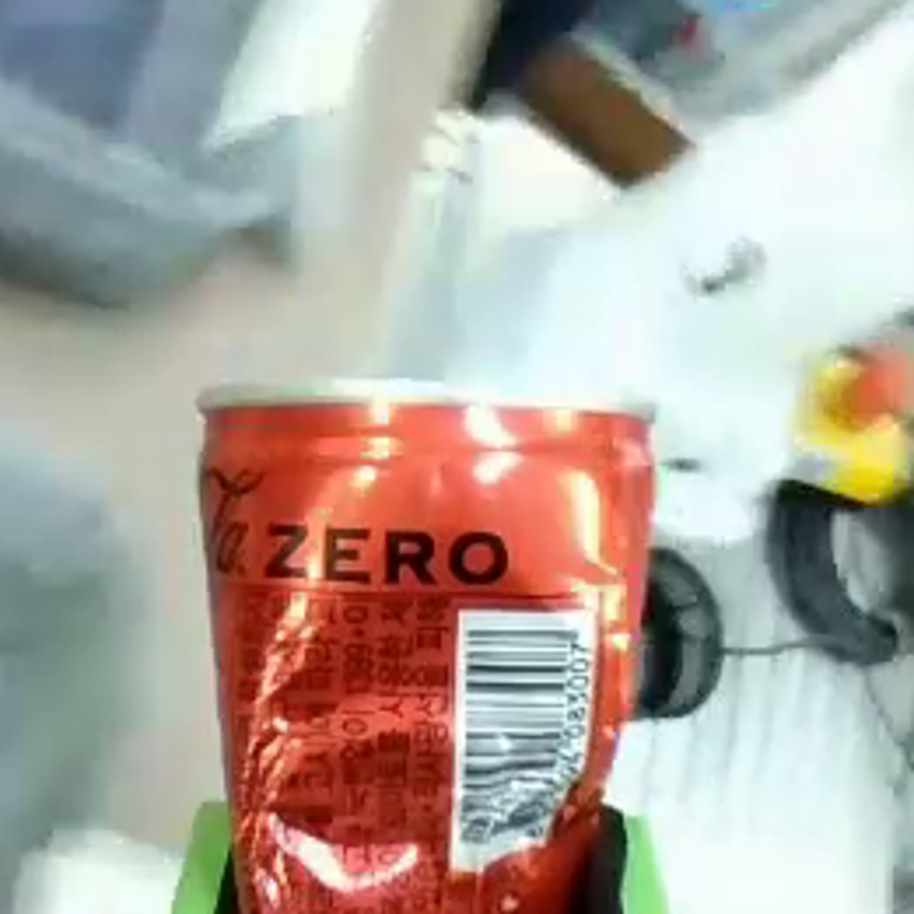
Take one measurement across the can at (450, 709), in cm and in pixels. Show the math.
Real span ~ 4.2 cm
Opposite edges: (222, 709), (628, 709)
Apparent span = 628 - 222 = 406 px
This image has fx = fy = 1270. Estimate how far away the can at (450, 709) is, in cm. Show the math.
Distance = focal length * real span / apparent span = 1270 * 4.2 / 406 = 13.1 cm
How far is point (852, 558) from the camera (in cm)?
75.5
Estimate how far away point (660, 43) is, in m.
1.922
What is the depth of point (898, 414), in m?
0.713
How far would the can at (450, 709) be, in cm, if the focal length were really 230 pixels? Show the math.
Distance = focal length * real span / apparent span = 230 * 4.2 / 406 = 2.4 cm
